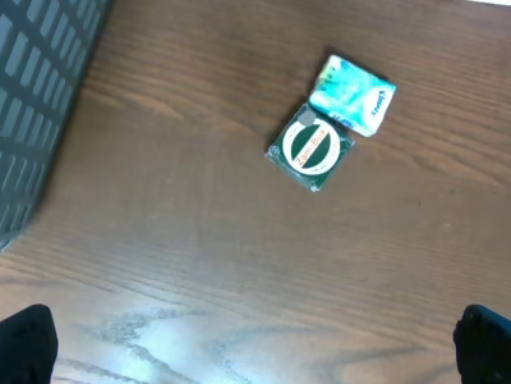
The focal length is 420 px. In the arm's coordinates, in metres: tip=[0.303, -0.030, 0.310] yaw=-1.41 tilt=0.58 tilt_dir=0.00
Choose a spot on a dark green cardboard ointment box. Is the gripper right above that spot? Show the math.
Dark green cardboard ointment box: pixel (309, 149)
Where the gripper would land: (217, 253)
Gap right in the picture ≈ 0.086 m
Gap up in the picture ≈ 0.100 m
Picture right, in the arm's axes = (cos(yaw), sin(yaw)) = (cos(-1.41), sin(-1.41)) = (0.160, -0.987)
Picture up, in the arm's axes = (-sin(yaw), cos(yaw)) = (0.987, 0.160)
Move = gap right · picture right + gap up · picture up = 0.086 · (0.160, -0.987) + 0.100 · (0.987, 0.160) = (0.112, -0.069) m
Goal = tip + move = (0.303, -0.030) + (0.112, -0.069) = (0.415, -0.099) m
Distance to move = √(0.112² + (-0.069)²) = 0.132 m
Lined up (within 0.02 m)? 0.132 ≥ 0.02, so no
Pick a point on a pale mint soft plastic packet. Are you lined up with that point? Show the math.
Pale mint soft plastic packet: pixel (353, 95)
Where the gripper would land: (217, 253)
Gap right in the picture ≈ 0.127 m
Gap up in the picture ≈ 0.153 m
Picture right, in the arm's axes = (cos(yaw), sin(yaw)) = (cos(-1.41), sin(-1.41)) = (0.160, -0.987)
Picture up, in the arm's axes = (-sin(yaw), cos(yaw)) = (0.987, 0.160)
Move = gap right · picture right + gap up · picture up = 0.127 · (0.160, -0.987) + 0.153 · (0.987, 0.160) = (0.171, -0.101) m
Goal = tip + move = (0.303, -0.030) + (0.171, -0.101) = (0.474, -0.131) m
Distance to move = √(0.171² + (-0.101)²) = 0.199 m
Lined up (within 0.02 m)? 0.199 ≥ 0.02, so no
